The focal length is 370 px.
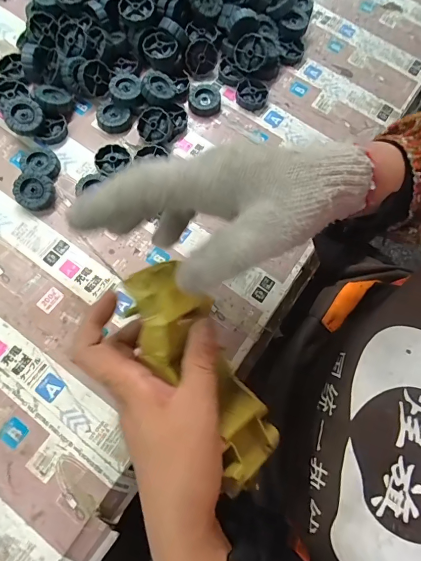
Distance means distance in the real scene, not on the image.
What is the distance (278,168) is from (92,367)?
0.174 metres

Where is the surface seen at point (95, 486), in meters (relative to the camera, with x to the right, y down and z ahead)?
(-0.097, 0.173, 0.319)

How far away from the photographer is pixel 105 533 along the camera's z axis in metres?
0.321

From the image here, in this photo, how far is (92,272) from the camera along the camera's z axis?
367 mm

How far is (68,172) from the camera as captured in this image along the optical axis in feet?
1.308

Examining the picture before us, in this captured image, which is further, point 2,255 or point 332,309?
point 332,309

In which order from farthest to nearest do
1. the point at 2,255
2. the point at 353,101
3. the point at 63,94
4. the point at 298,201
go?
the point at 353,101 > the point at 63,94 > the point at 2,255 > the point at 298,201

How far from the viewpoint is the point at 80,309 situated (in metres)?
0.357

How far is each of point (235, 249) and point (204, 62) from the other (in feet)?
1.096

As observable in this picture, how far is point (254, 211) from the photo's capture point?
0.700 feet

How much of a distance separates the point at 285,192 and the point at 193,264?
7.0 cm

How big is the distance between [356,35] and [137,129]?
1.079 feet

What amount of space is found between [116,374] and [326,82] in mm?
433

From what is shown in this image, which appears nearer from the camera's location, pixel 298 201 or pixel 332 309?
pixel 298 201

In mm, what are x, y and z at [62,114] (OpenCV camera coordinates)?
(-169, -190, 404)

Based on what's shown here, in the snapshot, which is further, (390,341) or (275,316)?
(275,316)

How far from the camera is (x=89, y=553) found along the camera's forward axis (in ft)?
1.039

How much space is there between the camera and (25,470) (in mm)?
317

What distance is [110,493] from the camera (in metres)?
0.322

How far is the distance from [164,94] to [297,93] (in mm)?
169

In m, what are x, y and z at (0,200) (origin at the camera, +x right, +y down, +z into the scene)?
(-0.222, -0.085, 0.380)

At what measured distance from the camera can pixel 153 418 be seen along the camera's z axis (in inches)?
8.98

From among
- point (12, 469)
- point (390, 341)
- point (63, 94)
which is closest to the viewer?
point (390, 341)
